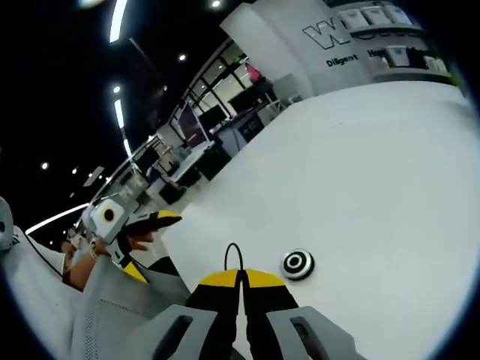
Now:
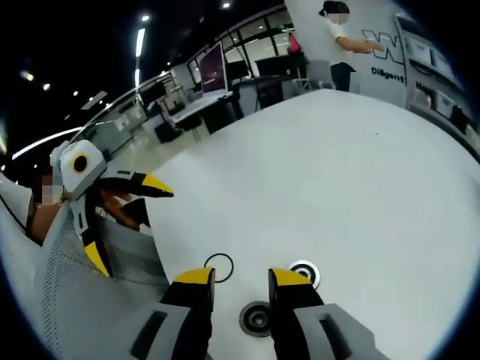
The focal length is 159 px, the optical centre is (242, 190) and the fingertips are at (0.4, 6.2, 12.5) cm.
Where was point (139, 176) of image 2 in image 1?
[154, 214]
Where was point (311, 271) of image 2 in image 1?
[302, 255]
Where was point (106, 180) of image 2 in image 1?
[130, 226]
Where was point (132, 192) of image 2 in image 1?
[152, 229]
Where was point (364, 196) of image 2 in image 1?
[339, 182]
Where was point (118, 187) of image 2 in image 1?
[140, 230]
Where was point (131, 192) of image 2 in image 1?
[151, 229]
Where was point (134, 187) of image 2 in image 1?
[152, 224]
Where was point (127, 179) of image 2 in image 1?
[146, 219]
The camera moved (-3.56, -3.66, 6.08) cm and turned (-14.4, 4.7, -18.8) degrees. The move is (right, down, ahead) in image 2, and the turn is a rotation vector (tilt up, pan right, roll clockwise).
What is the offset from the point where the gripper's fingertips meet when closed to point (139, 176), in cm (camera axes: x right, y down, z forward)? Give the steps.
Match in image 1: (154, 214)
Lens distortion: too large to triangulate
Estimated depth ≈ 18.8 cm
Right of the camera ≈ -14.4 cm
Down from the camera ≈ -2.0 cm
From the fingertips = (right, down, depth) - fingertips = (-14.4, -2.0, 18.8) - (0.4, 6.2, 12.5) = (-14.8, -8.2, 6.3) cm
Would the fingertips close on that exact spot? no
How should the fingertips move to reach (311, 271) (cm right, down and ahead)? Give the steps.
Match in image 1: (302, 255)
Lens distortion: too large to triangulate
Estimated depth ≈ 14.0 cm
Right of the camera ≈ 7.3 cm
Down from the camera ≈ 8.5 cm
From the fingertips = (right, down, depth) - fingertips = (7.3, 8.5, 14.0) - (0.4, 6.2, 12.5) = (6.9, 2.3, 1.5) cm
Would the fingertips close on that exact spot? no
